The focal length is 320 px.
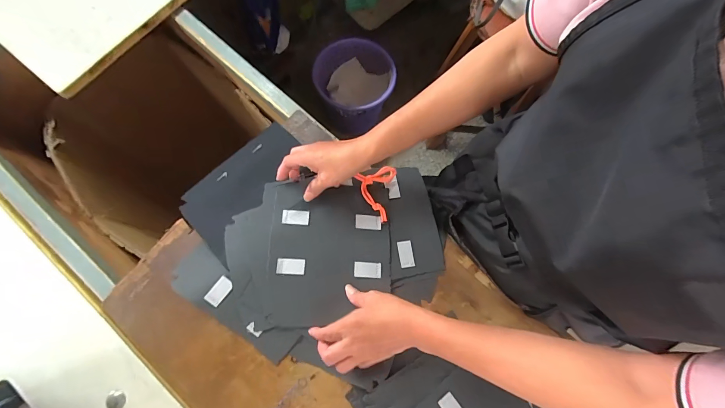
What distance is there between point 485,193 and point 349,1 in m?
1.157

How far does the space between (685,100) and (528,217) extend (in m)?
0.127

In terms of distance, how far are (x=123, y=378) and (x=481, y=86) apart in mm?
581

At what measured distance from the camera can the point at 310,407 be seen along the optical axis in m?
0.415

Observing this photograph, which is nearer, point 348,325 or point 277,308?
point 348,325

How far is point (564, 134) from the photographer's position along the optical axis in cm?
21.9

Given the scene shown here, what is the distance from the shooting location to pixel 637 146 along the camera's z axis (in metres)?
0.168

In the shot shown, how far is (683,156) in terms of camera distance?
142mm

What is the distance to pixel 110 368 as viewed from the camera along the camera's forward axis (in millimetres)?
429

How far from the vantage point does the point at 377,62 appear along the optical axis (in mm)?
1202

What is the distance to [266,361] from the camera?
0.428 meters

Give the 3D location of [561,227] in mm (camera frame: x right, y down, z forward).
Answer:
(141, 17, 228)

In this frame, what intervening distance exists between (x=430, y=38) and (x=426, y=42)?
2.7 centimetres

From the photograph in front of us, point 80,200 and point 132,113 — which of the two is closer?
point 80,200

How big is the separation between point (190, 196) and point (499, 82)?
0.447 meters

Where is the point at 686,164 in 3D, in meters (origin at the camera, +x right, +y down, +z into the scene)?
(0.141, -0.017, 0.141)

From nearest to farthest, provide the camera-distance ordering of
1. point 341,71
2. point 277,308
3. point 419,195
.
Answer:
point 277,308 → point 419,195 → point 341,71

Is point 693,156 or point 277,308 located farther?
point 277,308

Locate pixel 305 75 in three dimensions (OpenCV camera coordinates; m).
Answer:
(-0.256, -0.579, 1.458)

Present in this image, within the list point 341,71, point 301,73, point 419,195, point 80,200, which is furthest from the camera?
point 301,73

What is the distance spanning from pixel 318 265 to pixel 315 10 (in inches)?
58.90

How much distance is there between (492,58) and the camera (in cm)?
34.5

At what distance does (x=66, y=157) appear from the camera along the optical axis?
692mm
